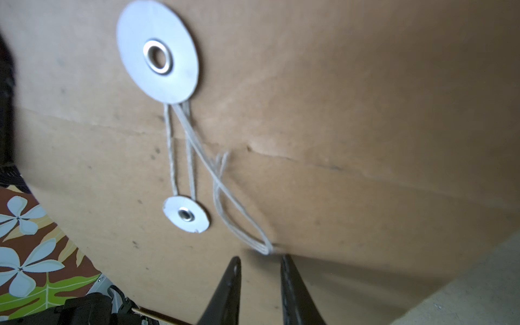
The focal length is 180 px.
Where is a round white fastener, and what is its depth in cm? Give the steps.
Pixel: (183, 210)
Edges: (169, 197), (203, 231)
Apparent size = √((203 − 169)² + (231 − 197)²) = 48 px
True size ≈ 2.5 cm
Depth = focal length × true size / apparent size = 180 × 2.5 / 48 = 9.4 cm
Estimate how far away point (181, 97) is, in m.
0.060
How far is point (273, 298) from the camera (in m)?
0.128
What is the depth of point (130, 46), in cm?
5.7
